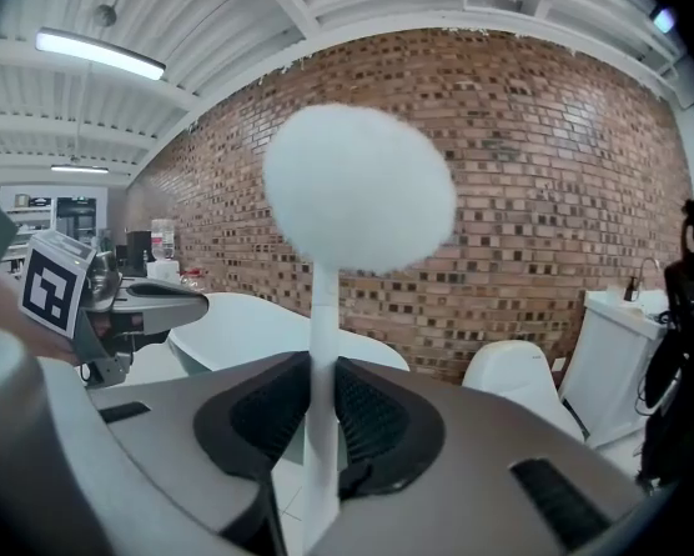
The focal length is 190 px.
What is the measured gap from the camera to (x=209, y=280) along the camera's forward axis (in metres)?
1.555

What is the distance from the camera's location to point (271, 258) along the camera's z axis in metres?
1.247

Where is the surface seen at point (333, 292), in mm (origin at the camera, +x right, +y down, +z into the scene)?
(-8, 10, 123)

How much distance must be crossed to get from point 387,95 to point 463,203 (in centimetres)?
74.2

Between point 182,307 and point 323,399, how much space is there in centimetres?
17.0

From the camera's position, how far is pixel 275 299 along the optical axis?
1.302m

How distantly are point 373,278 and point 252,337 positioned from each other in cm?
92.9

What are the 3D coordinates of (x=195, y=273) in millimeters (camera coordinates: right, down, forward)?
(-1245, -16, 1273)

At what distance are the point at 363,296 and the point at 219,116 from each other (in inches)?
82.51

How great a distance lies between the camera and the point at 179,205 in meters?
1.582

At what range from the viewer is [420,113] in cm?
76.8

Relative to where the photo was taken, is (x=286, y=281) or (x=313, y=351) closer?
(x=313, y=351)

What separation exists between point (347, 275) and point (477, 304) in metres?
0.717

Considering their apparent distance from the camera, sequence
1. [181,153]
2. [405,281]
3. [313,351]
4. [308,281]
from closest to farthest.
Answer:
1. [313,351]
2. [405,281]
3. [308,281]
4. [181,153]

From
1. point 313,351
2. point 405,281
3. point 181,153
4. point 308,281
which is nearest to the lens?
point 313,351

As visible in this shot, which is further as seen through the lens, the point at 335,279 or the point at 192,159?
the point at 192,159

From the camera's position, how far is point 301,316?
4.002ft

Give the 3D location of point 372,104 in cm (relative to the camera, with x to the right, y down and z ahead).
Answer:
(17.4, -98.3, 82.5)

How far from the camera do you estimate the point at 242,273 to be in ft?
4.495

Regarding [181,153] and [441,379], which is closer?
[441,379]

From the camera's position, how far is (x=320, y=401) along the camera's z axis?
0.106 metres

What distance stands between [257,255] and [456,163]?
54.09 inches

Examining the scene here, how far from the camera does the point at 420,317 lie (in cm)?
100.2
